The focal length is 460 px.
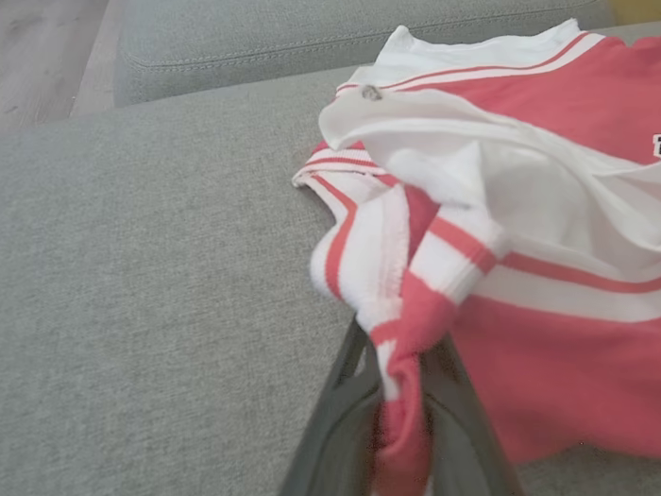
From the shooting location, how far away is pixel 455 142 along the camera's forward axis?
0.113 m

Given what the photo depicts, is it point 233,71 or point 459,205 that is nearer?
point 459,205

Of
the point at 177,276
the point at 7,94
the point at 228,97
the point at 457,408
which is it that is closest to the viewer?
the point at 457,408

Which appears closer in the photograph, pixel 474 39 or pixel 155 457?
pixel 155 457

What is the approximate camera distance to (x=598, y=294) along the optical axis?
0.361 feet

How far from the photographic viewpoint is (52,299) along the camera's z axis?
0.180 metres

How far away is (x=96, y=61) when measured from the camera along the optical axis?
1.336m

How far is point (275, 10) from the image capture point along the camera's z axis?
1.526 feet

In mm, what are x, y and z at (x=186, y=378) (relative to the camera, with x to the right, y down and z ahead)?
(-44, 40, 146)

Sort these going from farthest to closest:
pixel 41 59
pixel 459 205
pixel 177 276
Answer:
pixel 41 59, pixel 177 276, pixel 459 205

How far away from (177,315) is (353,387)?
0.336ft

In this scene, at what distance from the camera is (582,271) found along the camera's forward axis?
0.361ft

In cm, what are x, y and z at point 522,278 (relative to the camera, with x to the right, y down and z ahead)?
(4.7, 0.7, 10.8)

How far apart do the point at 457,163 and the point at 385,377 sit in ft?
0.167

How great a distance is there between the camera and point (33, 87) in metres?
1.264

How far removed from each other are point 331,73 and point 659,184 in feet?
0.762

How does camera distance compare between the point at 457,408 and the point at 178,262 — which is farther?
the point at 178,262

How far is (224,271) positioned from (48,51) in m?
1.572

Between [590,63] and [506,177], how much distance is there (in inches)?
7.45

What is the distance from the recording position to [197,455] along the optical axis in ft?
0.422

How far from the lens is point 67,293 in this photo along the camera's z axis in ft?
0.594

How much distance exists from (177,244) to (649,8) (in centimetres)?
59.7

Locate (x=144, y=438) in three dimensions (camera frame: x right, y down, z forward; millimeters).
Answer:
(-52, 54, 135)
